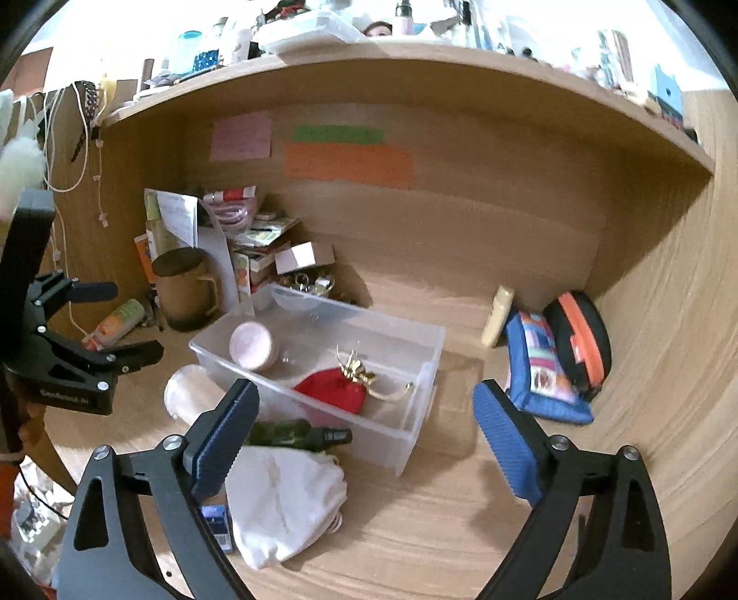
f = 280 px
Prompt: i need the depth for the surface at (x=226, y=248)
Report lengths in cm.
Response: 37.7 centimeters.

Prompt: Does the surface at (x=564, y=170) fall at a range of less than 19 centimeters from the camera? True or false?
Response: False.

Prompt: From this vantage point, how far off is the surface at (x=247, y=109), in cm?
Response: 37.3 centimeters.

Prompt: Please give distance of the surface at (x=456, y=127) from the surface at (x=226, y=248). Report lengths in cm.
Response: 37.0 centimeters.

